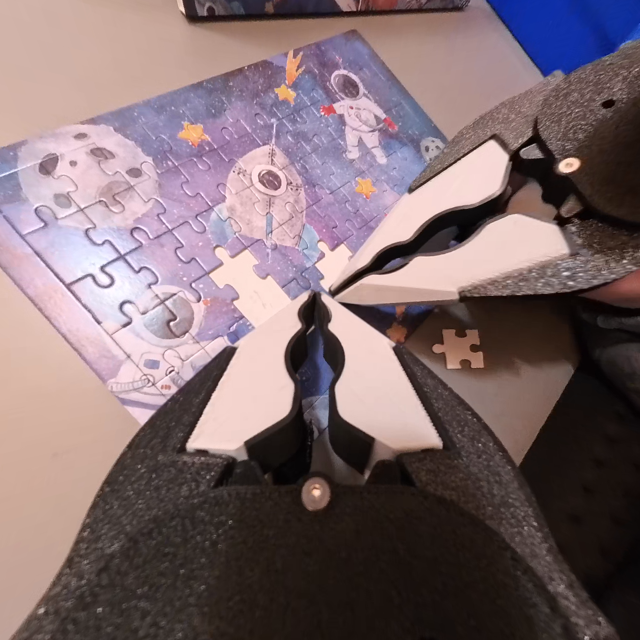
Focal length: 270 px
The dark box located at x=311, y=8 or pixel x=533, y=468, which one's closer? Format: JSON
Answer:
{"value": "pixel x=533, y=468"}
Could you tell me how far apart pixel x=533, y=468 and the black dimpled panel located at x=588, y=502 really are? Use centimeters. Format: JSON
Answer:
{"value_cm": 3.1}
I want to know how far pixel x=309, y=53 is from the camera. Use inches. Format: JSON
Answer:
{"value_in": 8.2}
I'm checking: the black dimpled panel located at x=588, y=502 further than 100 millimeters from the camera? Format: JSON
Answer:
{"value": true}
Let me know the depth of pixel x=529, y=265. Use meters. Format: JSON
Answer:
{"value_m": 0.107}
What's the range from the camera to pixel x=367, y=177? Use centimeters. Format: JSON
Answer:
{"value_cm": 19.8}
